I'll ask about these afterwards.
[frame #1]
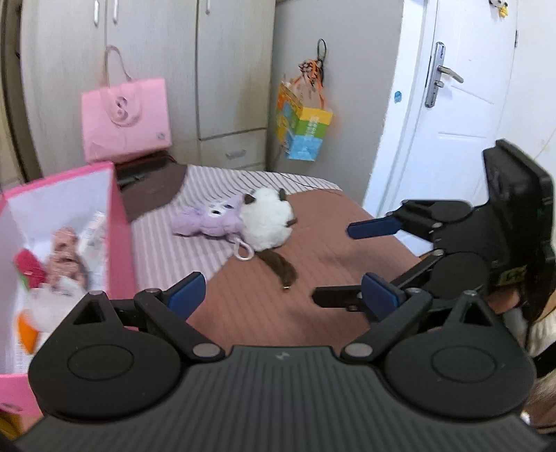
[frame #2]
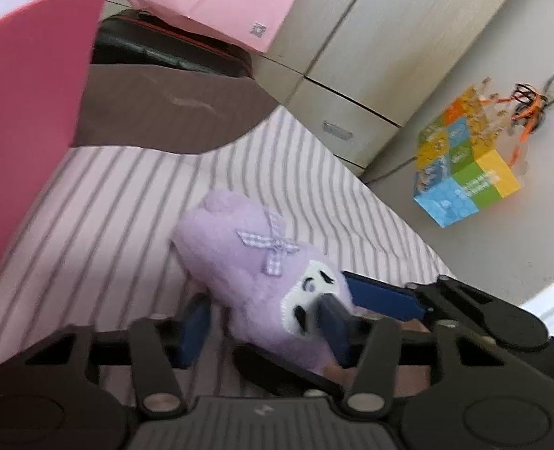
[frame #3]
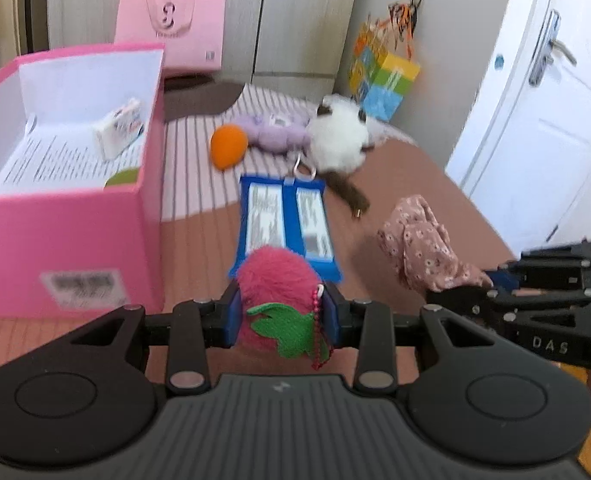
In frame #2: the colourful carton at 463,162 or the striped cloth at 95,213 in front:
striped cloth
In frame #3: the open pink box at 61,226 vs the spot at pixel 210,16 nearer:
open pink box at 61,226
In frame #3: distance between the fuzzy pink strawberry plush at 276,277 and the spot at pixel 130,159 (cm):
25.5
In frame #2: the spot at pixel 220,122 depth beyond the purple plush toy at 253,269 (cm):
14.7
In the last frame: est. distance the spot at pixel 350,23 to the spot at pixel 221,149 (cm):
103.2
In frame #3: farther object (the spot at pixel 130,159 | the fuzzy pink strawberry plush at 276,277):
spot at pixel 130,159
